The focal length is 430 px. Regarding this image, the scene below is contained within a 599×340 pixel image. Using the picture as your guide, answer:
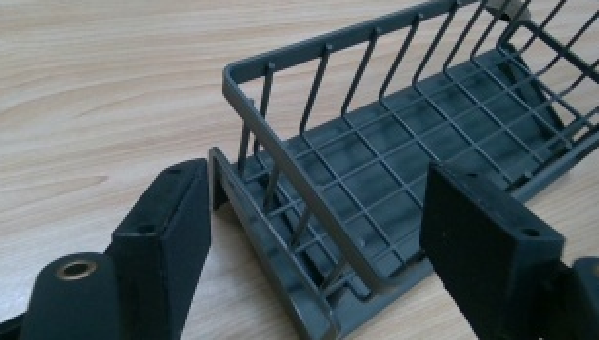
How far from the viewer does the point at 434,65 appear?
1.100 ft

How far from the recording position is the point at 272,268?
0.638 ft

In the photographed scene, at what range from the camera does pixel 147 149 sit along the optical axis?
240 mm

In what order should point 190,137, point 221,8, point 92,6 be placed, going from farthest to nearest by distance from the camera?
point 221,8
point 92,6
point 190,137

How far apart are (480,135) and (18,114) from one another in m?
0.281

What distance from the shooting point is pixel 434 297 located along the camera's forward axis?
0.230 metres

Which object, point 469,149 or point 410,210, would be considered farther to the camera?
point 469,149

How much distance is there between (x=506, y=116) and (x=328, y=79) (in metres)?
0.122

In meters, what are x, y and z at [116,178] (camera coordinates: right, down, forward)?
(-0.100, 0.005, 0.226)

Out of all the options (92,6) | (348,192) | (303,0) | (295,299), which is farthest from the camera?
(303,0)

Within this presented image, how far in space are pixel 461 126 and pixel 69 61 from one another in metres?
0.256

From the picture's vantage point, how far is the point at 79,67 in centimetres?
26.2

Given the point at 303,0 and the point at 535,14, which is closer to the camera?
the point at 303,0

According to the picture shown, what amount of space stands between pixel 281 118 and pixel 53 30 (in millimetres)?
164

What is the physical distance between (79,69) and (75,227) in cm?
11.0

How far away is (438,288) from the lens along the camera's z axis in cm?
23.3

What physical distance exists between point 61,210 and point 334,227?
148mm

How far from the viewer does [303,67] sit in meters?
0.304

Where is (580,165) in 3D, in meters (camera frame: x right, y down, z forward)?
(0.198, -0.003, 0.308)

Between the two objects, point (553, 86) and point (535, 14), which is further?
point (535, 14)

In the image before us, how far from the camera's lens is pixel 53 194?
0.214m

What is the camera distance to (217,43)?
0.299m

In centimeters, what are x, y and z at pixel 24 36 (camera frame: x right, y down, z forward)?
(-18.0, -8.7, 26.5)
